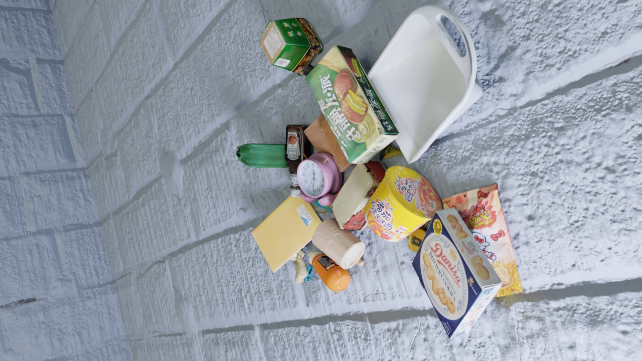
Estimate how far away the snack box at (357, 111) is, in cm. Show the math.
Edges: (324, 56), (377, 153)
Actual size ≈ 24.3 cm
Apparent size = sqrt((377 - 324)^2 + (153 - 56)^2) = 111 px
Focal length ≈ 460 px
Depth = focal length * actual size / apparent size = 460 * 24.3 / 111 = 100.7 cm
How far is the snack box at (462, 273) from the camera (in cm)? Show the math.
Edges: (430, 223), (480, 316)
Actual size ≈ 20.2 cm
Apparent size = sqrt((480 - 430)^2 + (316 - 223)^2) = 106 px
Depth = focal length * actual size / apparent size = 460 * 20.2 / 106 = 87.7 cm
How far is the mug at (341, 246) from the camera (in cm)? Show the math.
Edges: (317, 226), (363, 264)
Actual size ≈ 14.6 cm
Apparent size = sqrt((363 - 317)^2 + (264 - 226)^2) = 60 px
Depth = focal length * actual size / apparent size = 460 * 14.6 / 60 = 111.9 cm
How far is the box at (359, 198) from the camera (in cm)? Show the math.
Edges: (369, 161), (342, 229)
Actual size ≈ 16.9 cm
Apparent size = sqrt((369 - 342)^2 + (229 - 161)^2) = 73 px
Depth = focal length * actual size / apparent size = 460 * 16.9 / 73 = 106.5 cm
